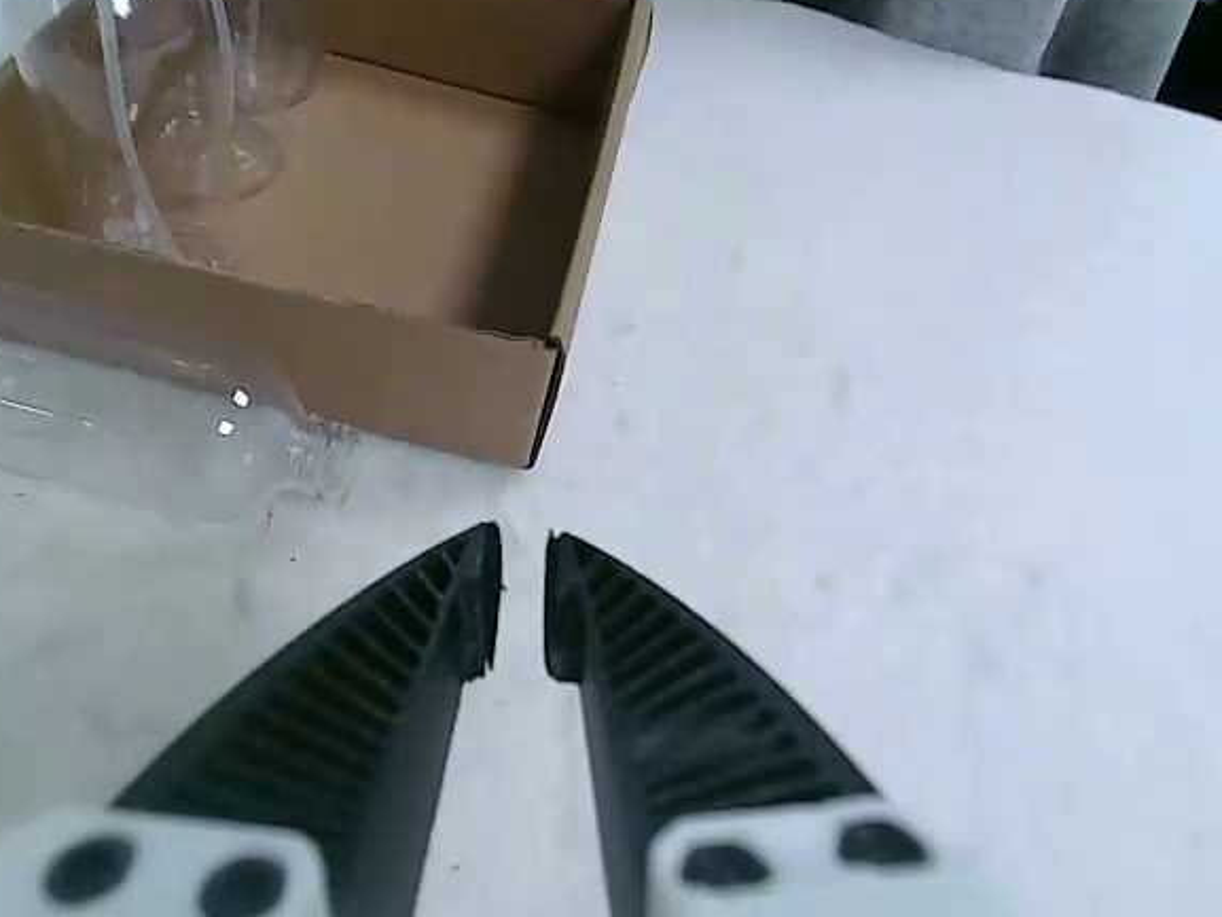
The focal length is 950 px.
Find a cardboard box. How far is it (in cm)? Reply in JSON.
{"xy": [405, 276], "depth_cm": 27.4}
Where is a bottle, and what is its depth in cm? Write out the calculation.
Position in the image: (170, 430)
Endpoints: (72, 487), (119, 328)
Span in the image = sqrt((119 - 72)**2 + (487 - 328)**2) = 166 px
Real span ~ 4.0 cm
Depth = focal length * real span / span in the image = 950 * 4.0 / 166 = 22.9 cm
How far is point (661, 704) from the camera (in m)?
0.098
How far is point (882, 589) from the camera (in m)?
0.246
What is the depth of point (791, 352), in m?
0.285
